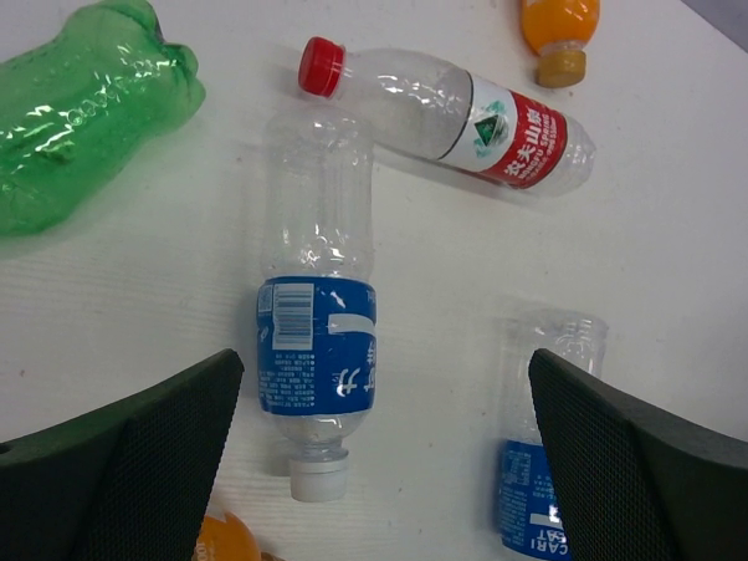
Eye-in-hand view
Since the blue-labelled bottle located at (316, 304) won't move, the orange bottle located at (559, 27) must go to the left in the image to meet it.
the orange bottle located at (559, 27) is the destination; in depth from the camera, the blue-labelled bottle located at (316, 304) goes farther
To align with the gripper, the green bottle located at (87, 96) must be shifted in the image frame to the right.
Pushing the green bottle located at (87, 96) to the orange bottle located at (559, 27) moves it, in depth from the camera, farther
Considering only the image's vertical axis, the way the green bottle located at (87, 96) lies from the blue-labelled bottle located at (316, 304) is up.
